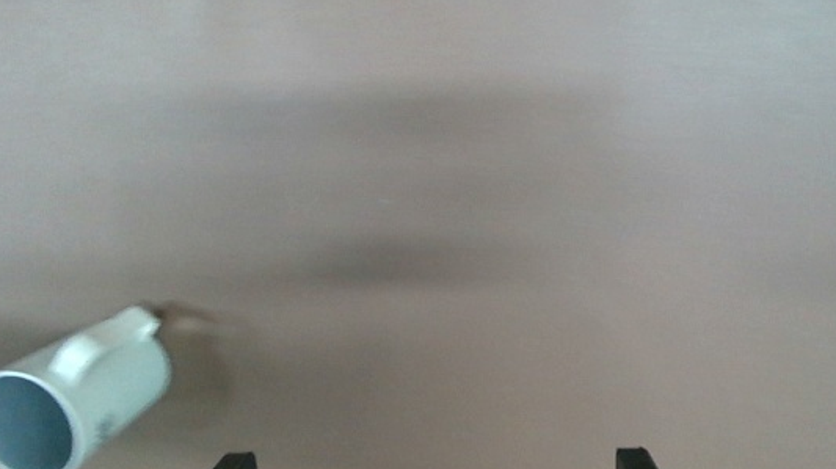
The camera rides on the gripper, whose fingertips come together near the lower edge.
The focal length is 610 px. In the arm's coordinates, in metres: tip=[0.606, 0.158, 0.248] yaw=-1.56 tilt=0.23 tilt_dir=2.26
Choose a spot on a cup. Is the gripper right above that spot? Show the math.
Cup: pixel (63, 400)
Spot straight below the gripper: (529, 229)
Offset right in the picture ≈ -0.284 m
Offset up in the picture ≈ -0.096 m
Picture right, in the arm's axes = (cos(yaw), sin(yaw)) = (cos(-1.56), sin(-1.56)) = (0.011, -1.000)
Picture up, in the arm's axes = (-sin(yaw), cos(yaw)) = (1.000, 0.011)
Move = offset right × picture right + offset up × picture up = -0.284 × (0.011, -1.000) + (-0.096) × (1.000, 0.011) = (-0.099, 0.283) m
New position = tip + move = (0.606, 0.158) + (-0.099, 0.283) = (0.507, 0.441) m
Distance to move = √((-0.099)² + 0.283²) = 0.300 m
Lined up (within 0.02 m)? 0.300 ≥ 0.02, so no
